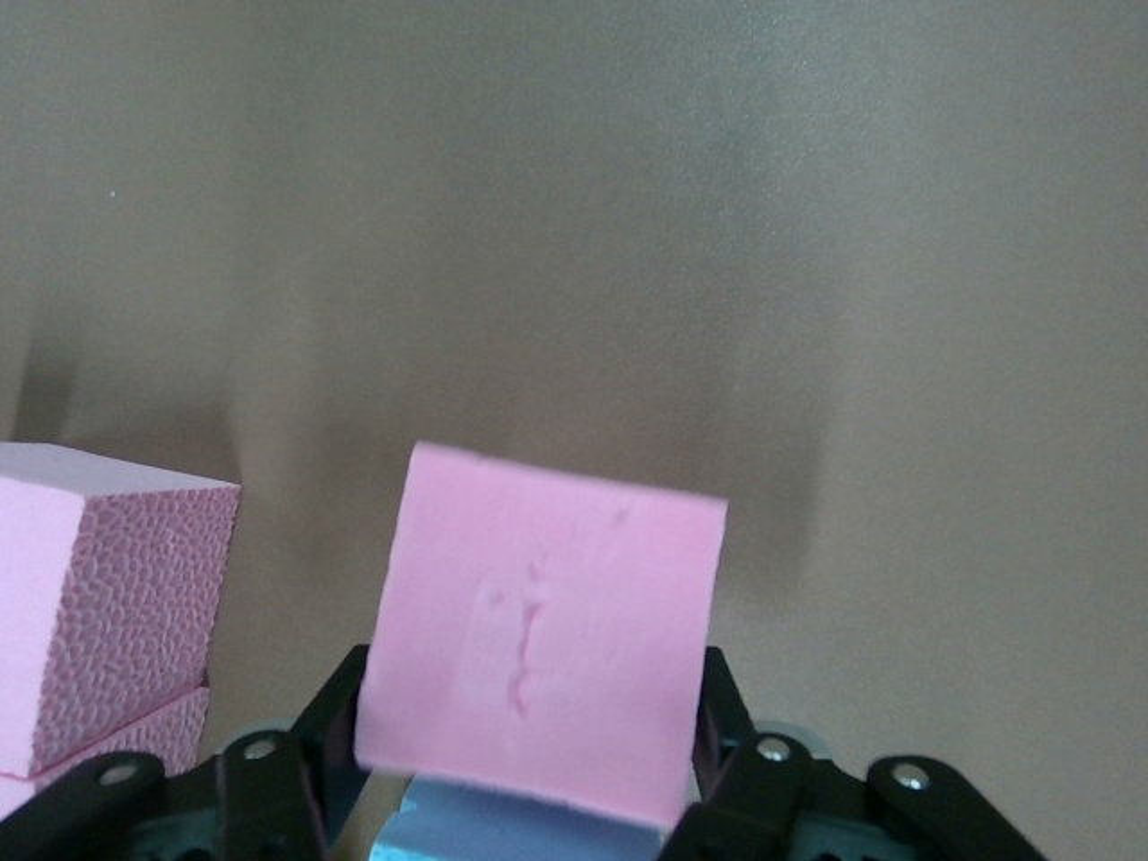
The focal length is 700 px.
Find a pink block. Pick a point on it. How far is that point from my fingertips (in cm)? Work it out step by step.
Where the fingertips would meet: pixel (536, 700), depth ≈ 16.4 cm
Pink block: pixel (540, 644), depth ≈ 12.8 cm
Forward = object depth − fingertip depth = 12.8 − 16.4 = -3.6 cm
Right of the fingertips ≈ 0.3 cm
Down from the fingertips ≈ -2.4 cm
Distance = √(forward² + right² + down²) = √((-3.6)² + 0.3² + (-2.4)²) = 4.3 cm
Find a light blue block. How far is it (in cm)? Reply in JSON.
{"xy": [443, 820], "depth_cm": 13.8}
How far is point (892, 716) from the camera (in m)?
0.187
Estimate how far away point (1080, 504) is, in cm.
18.5
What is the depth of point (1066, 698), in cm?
18.4
